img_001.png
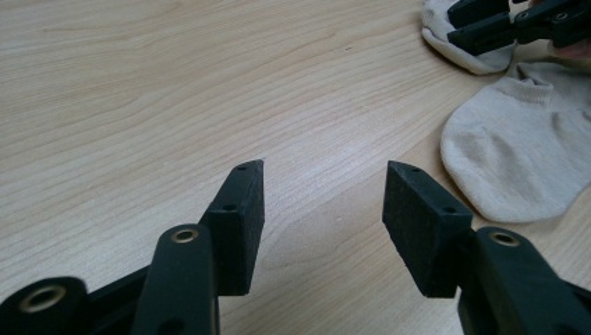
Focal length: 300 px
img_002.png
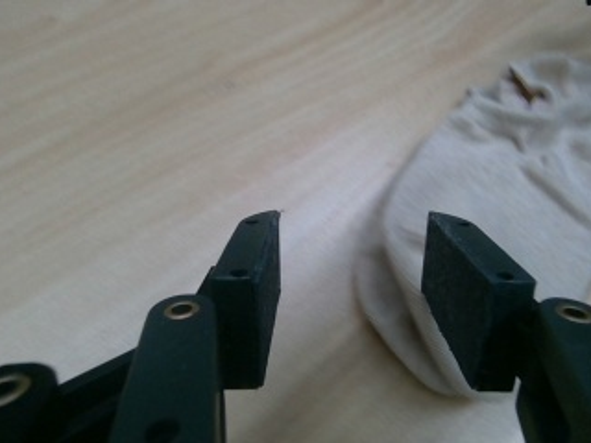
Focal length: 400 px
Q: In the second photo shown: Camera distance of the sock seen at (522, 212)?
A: 16.7 centimeters.
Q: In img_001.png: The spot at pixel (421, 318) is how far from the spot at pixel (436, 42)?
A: 20.9 centimeters.
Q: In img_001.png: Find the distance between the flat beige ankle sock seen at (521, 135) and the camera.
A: 19.8 centimeters.
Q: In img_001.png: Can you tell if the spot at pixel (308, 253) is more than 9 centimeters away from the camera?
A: Yes.
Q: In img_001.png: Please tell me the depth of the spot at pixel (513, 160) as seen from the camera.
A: 18.1 centimeters.
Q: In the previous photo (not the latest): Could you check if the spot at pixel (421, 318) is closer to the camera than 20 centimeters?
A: Yes.
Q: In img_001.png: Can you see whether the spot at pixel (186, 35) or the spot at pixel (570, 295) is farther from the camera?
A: The spot at pixel (186, 35).
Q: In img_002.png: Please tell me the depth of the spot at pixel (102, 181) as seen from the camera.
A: 18.1 centimeters.
